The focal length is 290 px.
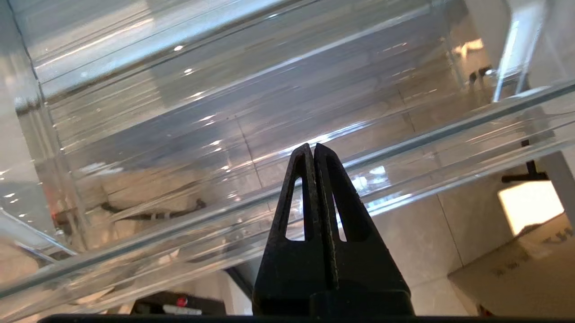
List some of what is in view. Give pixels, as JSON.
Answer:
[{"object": "clear fridge drawer", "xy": [148, 112]}]

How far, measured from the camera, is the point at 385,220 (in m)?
1.080
